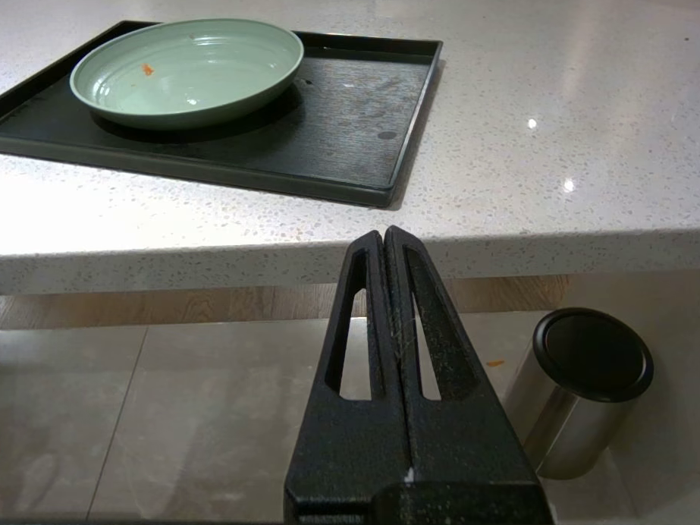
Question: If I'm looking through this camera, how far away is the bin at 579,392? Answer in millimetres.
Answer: 824 mm

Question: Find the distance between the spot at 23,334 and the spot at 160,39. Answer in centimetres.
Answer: 115 cm

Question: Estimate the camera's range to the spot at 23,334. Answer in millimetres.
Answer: 1303 mm

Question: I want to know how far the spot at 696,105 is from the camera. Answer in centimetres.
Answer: 40 cm

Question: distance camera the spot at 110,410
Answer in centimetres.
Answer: 113 cm

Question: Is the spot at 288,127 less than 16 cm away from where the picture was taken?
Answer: no

